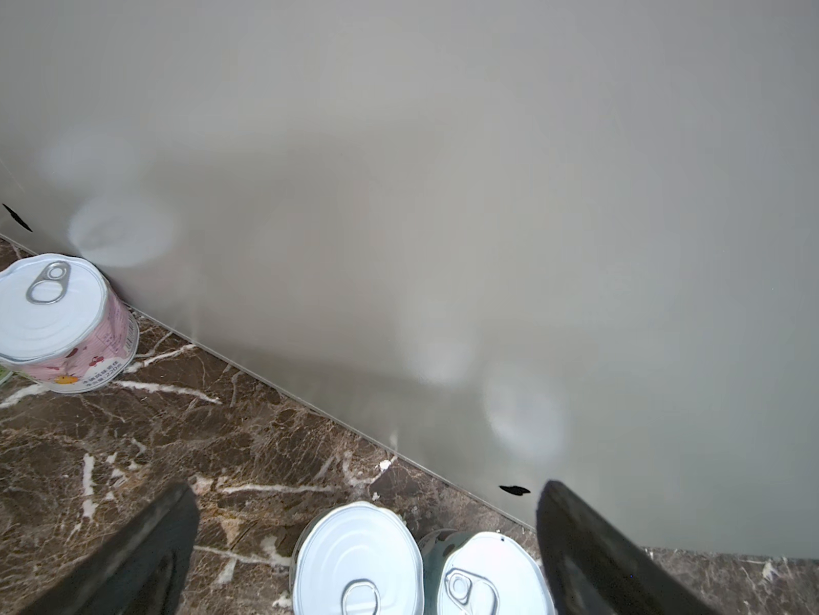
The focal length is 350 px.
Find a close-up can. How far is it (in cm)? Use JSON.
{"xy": [357, 567], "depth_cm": 19.5}
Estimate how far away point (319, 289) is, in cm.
14.5
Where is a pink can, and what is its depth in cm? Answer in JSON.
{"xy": [49, 321], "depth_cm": 22.1}
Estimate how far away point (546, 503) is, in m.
0.090
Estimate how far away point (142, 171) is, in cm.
13.5
